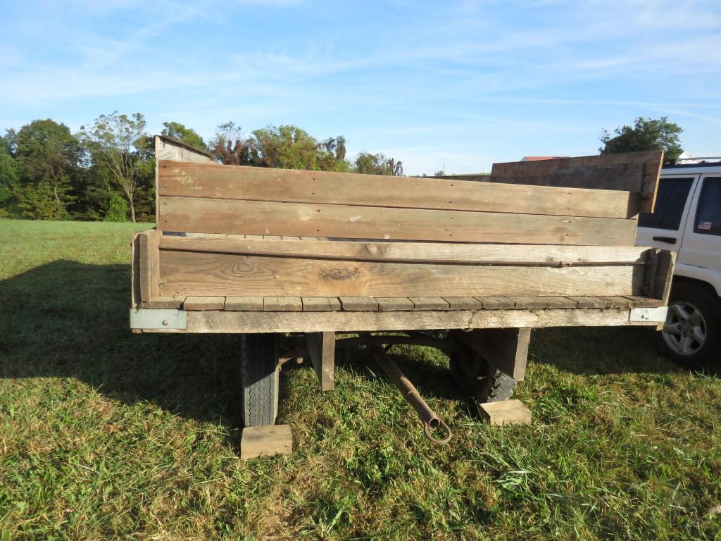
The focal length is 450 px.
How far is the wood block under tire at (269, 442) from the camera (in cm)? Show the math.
Edge pixels: (240, 444), (292, 439)
Actual span ≈ 32.8 cm
Span in the image = √((292 − 240)² + (444 − 439)²) = 52 px
Distance = focal length × actual span / span in the image = 450 × 32.8 / 52 = 283.8 cm
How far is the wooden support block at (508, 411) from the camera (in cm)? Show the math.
Edge pixels: (481, 413), (530, 411)
Actual span ≈ 34.4 cm
Span in the image = √((530 − 481)² + (413 − 411)²) = 49 px
Distance = focal length × actual span / span in the image = 450 × 34.4 / 49 = 315.9 cm
